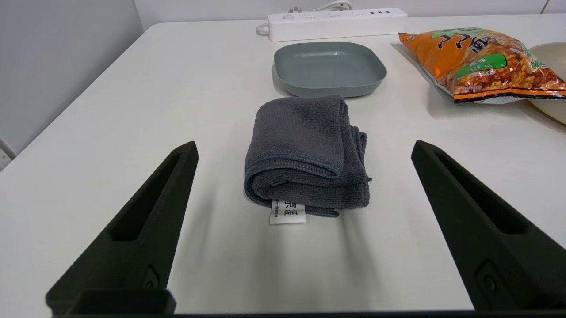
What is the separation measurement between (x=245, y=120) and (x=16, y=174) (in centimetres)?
21.2

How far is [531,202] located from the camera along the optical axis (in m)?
0.22

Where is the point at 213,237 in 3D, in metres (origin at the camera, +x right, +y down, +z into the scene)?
(-0.052, 0.053, 0.201)

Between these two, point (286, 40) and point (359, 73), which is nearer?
point (359, 73)

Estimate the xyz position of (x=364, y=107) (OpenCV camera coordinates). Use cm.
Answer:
(8.8, -6.3, 32.3)

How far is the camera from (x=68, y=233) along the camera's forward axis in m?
0.20

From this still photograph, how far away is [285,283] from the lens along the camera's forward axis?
0.575 feet

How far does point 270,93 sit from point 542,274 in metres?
0.32

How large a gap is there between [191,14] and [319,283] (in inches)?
22.74

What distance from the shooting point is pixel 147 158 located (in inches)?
10.46

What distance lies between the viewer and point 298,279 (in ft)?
0.58

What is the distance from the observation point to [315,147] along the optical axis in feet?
0.67

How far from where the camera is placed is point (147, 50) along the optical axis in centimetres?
46.2

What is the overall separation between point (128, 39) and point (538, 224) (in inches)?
24.52

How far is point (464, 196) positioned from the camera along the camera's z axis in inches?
3.41

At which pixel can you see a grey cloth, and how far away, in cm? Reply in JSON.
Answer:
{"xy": [305, 154], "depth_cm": 19.5}

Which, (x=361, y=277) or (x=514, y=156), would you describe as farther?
(x=514, y=156)

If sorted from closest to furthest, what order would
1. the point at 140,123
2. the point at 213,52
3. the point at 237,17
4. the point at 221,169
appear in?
the point at 221,169 < the point at 140,123 < the point at 213,52 < the point at 237,17
